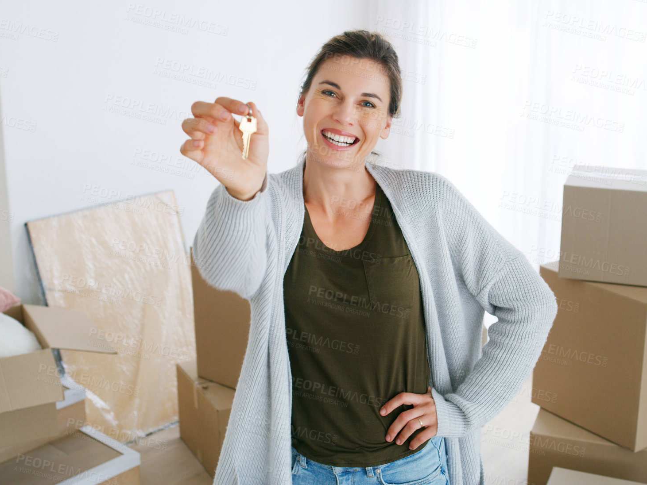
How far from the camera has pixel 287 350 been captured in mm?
1155

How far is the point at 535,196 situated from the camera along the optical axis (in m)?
2.98

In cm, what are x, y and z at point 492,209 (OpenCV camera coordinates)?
(84, -17, 318)

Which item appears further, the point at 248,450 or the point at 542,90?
the point at 542,90

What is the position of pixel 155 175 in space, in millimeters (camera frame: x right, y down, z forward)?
(-701, -283, 2724)

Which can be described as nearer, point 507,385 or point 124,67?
point 507,385

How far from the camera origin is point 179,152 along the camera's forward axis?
2.82 meters

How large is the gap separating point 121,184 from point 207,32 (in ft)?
2.49

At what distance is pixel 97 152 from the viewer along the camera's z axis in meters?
2.50

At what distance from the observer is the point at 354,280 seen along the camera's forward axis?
115cm

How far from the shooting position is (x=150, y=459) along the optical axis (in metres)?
2.42

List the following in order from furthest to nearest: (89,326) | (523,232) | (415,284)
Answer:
1. (523,232)
2. (89,326)
3. (415,284)

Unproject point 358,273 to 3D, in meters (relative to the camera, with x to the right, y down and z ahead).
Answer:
(0.06, 0.06, 1.15)

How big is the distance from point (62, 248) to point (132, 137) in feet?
1.72

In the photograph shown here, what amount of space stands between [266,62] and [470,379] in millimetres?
2173

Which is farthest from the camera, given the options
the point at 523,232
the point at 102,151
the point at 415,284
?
the point at 523,232

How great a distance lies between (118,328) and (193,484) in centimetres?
67

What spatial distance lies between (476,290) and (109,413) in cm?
171

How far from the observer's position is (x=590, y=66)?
267 centimetres

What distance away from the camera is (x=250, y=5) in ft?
9.63

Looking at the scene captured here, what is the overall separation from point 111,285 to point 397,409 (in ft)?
5.40

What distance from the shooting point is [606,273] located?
5.68 ft

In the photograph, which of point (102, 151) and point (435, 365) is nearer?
point (435, 365)
